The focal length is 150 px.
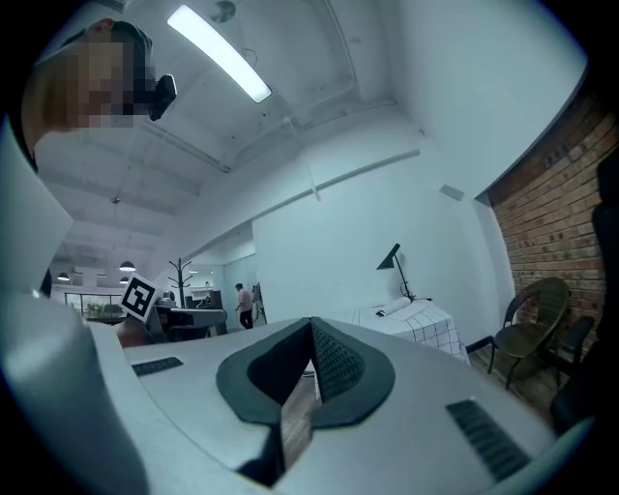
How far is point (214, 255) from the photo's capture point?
12.614 ft

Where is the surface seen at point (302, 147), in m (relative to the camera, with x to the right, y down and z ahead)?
(-0.114, -1.376, 1.818)

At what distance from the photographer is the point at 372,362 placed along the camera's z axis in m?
0.052

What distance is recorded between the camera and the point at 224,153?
216.9cm

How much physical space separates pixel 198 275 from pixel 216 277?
0.621m

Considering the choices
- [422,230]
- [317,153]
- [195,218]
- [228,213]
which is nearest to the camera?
[422,230]

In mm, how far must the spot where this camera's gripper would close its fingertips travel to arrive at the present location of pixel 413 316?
975

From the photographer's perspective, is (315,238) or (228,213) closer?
(315,238)

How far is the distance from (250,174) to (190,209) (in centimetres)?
225.5

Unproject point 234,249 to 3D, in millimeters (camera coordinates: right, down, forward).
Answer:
(-2068, 126, 3708)

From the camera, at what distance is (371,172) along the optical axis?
1443mm

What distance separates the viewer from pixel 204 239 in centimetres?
247.0

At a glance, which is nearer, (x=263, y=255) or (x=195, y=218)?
(x=263, y=255)

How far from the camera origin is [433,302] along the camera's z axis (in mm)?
1020

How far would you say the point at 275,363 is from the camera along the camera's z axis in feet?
0.220

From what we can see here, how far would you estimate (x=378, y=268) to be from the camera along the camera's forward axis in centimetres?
108.5

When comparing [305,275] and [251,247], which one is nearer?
[305,275]

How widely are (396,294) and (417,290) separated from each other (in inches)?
7.80

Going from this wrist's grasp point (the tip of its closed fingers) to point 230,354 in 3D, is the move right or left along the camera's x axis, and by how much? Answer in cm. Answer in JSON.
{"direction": "left", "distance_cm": 3.3}

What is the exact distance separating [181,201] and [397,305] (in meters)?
4.926

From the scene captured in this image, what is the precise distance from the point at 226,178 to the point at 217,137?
79.8 cm

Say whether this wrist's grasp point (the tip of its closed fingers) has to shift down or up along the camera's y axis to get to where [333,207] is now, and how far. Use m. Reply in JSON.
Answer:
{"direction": "up", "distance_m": 0.472}

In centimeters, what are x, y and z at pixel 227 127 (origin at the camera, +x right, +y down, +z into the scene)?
(-130.0, -186.3, 173.3)

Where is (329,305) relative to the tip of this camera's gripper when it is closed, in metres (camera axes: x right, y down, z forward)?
(0.199, 0.565, 1.303)

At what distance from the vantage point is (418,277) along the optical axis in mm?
1120

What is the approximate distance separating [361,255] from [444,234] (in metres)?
0.832

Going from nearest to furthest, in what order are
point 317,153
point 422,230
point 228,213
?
point 422,230 → point 317,153 → point 228,213
